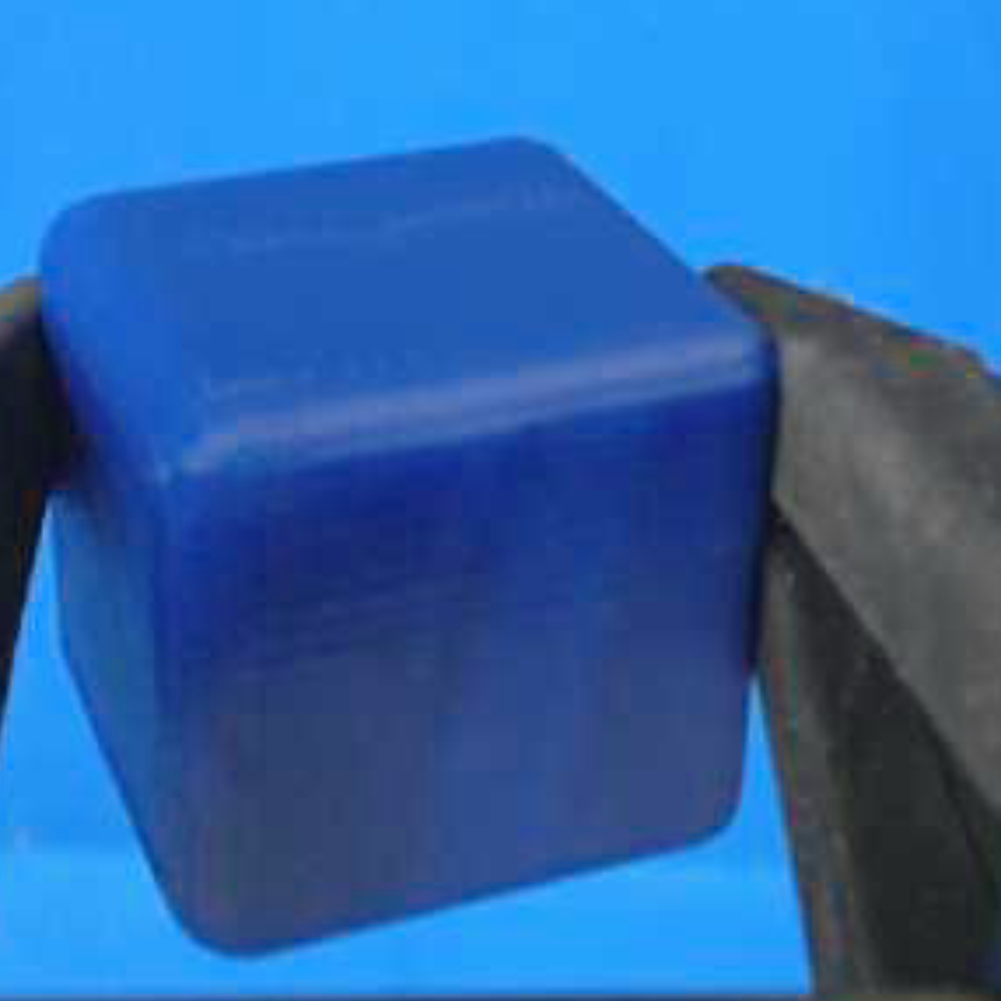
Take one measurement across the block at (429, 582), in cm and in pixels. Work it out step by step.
True span ≈ 4.8 cm
Edge pixels: (372, 157), (472, 896)
Span in pixels = sqrt((472 - 372)^2 + (896 - 157)^2) = 746 px
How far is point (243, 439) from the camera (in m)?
0.12
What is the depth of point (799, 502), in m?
0.13
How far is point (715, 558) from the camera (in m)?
0.13
